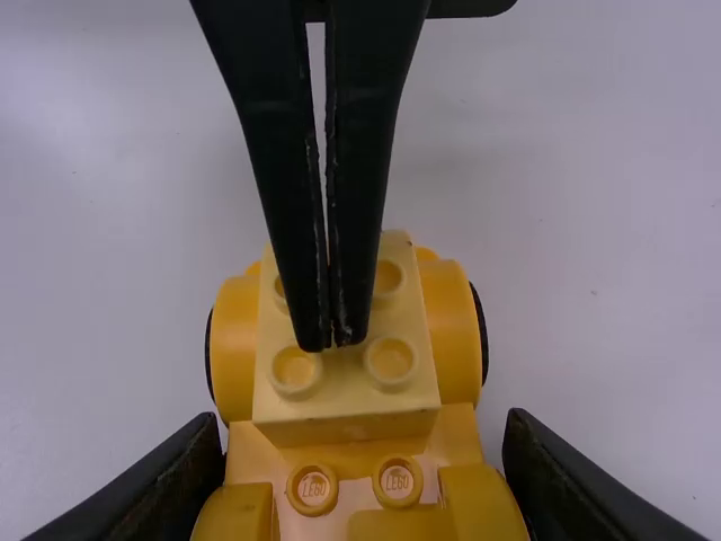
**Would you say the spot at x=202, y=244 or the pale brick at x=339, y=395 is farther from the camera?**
spot at x=202, y=244

